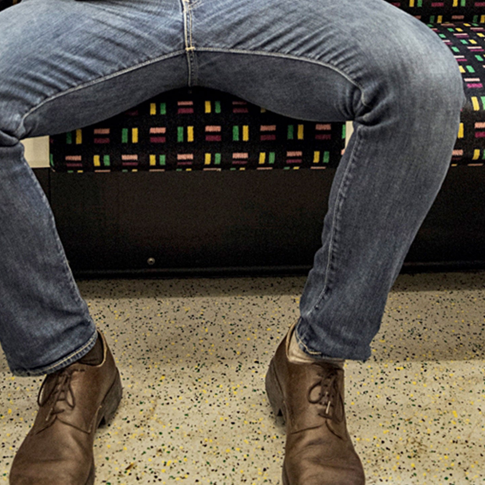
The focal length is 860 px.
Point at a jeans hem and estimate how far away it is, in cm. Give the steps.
Pixel: (60, 362)
Edge pixels: (13, 375), (95, 343)
Size in pixels = sqrt((95 - 13)^2 + (375 - 343)^2) = 88 px
Physical size: about 13.0 cm
Depth = focal length * physical size / size in pixels = 860 * 13.0 / 88 = 127.0 cm
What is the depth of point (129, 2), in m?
1.294
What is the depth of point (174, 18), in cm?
126.9
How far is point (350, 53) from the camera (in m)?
1.203
